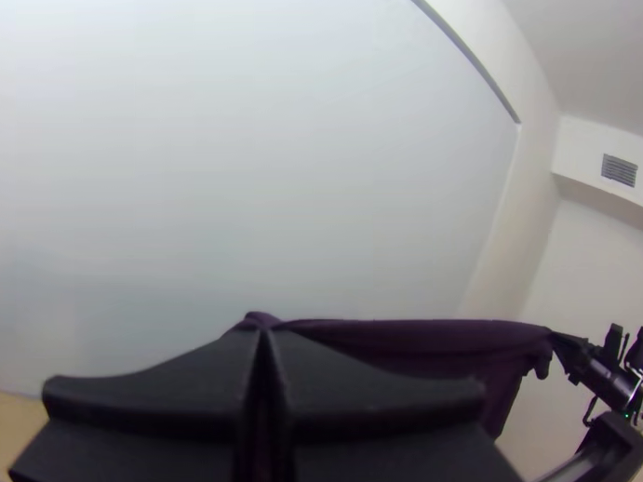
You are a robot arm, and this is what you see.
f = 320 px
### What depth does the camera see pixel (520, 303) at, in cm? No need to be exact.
133 cm

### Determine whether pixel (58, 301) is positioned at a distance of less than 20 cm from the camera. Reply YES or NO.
NO

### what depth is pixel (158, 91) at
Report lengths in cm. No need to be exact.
45 cm

